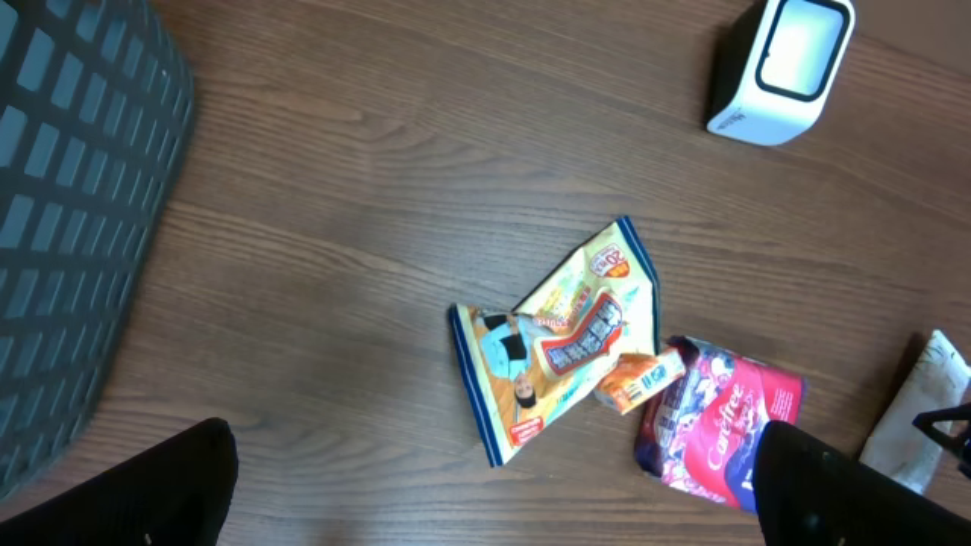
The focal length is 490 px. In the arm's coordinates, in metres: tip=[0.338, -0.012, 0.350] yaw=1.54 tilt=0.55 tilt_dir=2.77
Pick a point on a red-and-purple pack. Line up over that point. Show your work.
Red-and-purple pack: at (709, 416)
Spot straight below the gripper: (408, 332)
Gap right in the picture ≈ 0.262 m
Gap up in the picture ≈ -0.072 m
Picture right, in the arm's axes = (cos(yaw), sin(yaw)) = (cos(1.54), sin(1.54)) = (0.031, 1.000)
Picture up, in the arm's axes = (-sin(yaw), cos(yaw)) = (-1.000, 0.031)
Move = gap right × picture right + gap up × picture up = 0.262 × (0.031, 1.000) + (-0.072) × (-1.000, 0.031) = (0.080, 0.260) m
Target = tip + move = (0.338, -0.012) + (0.080, 0.260) = (0.418, 0.248) m
Length of the move = √(0.080² + 0.260²) = 0.272 m
Lined up to begin with (within 0.02 m)? 0.272 ≥ 0.02, so no
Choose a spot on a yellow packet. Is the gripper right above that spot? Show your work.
Yellow packet: at (537, 351)
Spot straight below the gripper: (408, 332)
Gap right in the picture ≈ 0.106 m
Gap up in the picture ≈ -0.013 m
Picture right, in the arm's axes = (cos(yaw), sin(yaw)) = (cos(1.54), sin(1.54)) = (0.031, 1.000)
Picture up, in the arm's axes = (-sin(yaw), cos(yaw)) = (-1.000, 0.031)
Move = gap right × picture right + gap up × picture up = 0.106 × (0.031, 1.000) + (-0.013) × (-1.000, 0.031) = (0.016, 0.106) m
Target = tip + move = (0.338, -0.012) + (0.016, 0.106) = (0.354, 0.094) m
Length of the move = √(0.016² + 0.106²) = 0.107 m
Lined up (within 0.02 m)? 0.107 ≥ 0.02, so no
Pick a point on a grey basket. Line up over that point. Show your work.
Grey basket: at (96, 76)
Spot straight below the gripper: (408, 332)
Gap right in the picture ≈ -0.182 m
Gap up in the picture ≈ 0.152 m
Picture right, in the arm's axes = (cos(yaw), sin(yaw)) = (cos(1.54), sin(1.54)) = (0.031, 1.000)
Picture up, in the arm's axes = (-sin(yaw), cos(yaw)) = (-1.000, 0.031)
Move = gap right × picture right + gap up × picture up = -0.182 × (0.031, 1.000) + 0.152 × (-1.000, 0.031) = (-0.158, -0.177) m
Target = tip + move = (0.338, -0.012) + (-0.158, -0.177) = (0.180, -0.189) m
Length of the move = √((-0.158)² + (-0.177)²) = 0.237 m
Lined up to begin with (within 0.02 m)? 0.237 ≥ 0.02, so no
